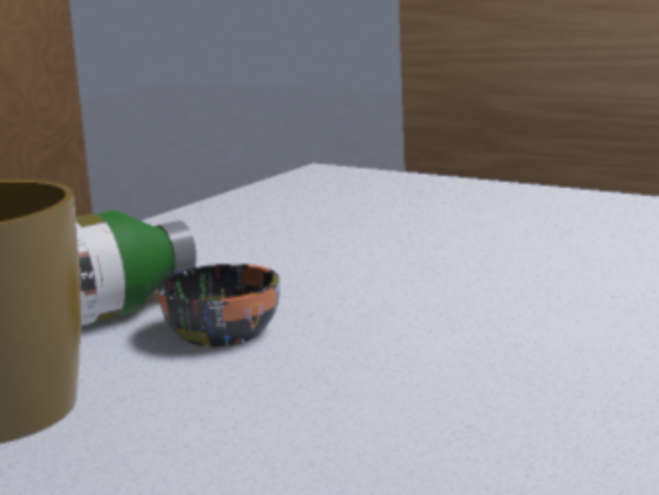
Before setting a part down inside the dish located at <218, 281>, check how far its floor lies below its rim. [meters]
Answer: roughly 0.02 metres
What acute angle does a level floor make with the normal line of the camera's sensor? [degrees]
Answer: roughly 17°
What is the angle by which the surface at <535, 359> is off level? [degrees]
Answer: roughly 0°
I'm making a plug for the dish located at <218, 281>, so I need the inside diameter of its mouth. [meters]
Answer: roughly 0.06 metres
